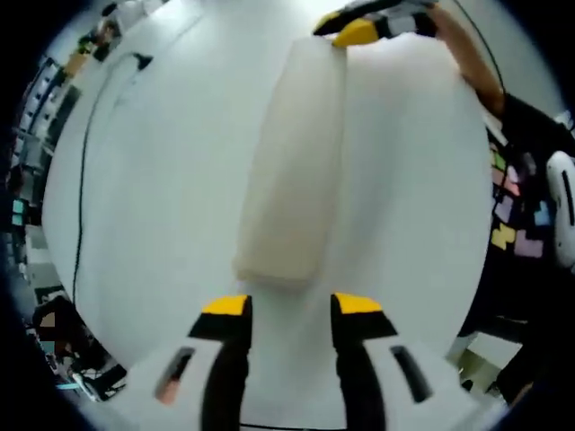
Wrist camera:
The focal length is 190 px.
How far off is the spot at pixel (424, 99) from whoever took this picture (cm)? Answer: 15cm
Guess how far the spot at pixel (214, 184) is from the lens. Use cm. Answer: 15cm
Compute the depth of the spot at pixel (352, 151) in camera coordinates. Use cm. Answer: 15cm
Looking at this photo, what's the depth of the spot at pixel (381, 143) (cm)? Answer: 15cm
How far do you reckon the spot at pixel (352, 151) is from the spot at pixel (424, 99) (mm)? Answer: 137mm
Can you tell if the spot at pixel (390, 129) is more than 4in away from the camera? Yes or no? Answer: yes
